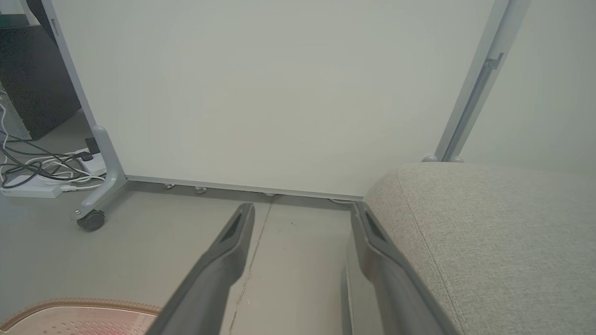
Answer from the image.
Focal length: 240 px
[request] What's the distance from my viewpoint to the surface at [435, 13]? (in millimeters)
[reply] about 495 millimetres
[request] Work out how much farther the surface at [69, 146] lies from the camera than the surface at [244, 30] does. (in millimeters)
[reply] about 552 millimetres
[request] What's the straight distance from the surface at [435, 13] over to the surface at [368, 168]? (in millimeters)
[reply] about 405 millimetres
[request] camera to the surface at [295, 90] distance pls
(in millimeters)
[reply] about 594 millimetres
